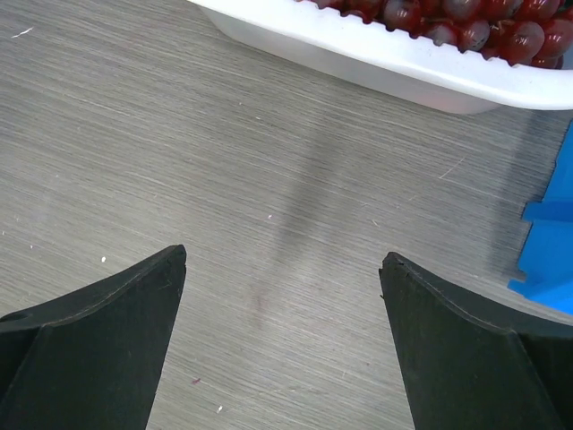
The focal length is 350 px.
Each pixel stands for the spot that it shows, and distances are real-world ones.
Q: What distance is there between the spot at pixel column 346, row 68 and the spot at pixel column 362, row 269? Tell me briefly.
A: About 0.170 m.
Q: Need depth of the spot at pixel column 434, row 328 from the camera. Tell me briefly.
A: Its depth is about 0.095 m.
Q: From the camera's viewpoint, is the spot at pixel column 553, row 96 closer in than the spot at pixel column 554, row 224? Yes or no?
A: yes
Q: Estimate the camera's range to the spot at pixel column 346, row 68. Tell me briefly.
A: Looks like 0.254 m.
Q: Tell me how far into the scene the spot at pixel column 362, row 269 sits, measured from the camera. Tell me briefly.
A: Close to 0.317 m.
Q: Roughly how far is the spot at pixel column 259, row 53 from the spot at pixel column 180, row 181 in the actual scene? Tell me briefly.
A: approx 0.140 m
